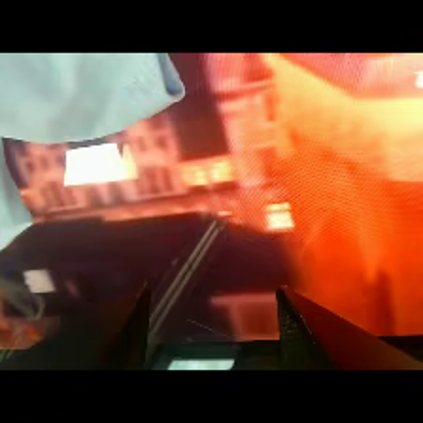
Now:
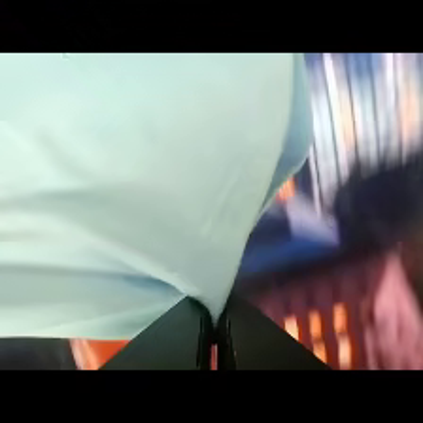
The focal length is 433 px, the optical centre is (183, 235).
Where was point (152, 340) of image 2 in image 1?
on the gripper
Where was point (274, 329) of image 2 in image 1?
on the gripper
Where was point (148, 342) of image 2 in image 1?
on the gripper
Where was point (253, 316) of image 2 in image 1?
on the gripper
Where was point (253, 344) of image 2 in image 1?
on the gripper
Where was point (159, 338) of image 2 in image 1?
on the gripper
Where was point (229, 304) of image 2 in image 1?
on the gripper
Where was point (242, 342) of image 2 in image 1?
on the gripper
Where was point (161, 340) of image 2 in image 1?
on the gripper
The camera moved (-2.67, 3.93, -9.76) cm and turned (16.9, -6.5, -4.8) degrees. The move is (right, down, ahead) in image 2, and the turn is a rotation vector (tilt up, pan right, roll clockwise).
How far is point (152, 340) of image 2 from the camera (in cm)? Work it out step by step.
Match in image 1: it moves with the camera, so can't triangulate
Estimated depth: about 11.4 cm
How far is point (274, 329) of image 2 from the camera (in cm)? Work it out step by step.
Match in image 1: it moves with the camera, so can't triangulate
Estimated depth: about 12.3 cm
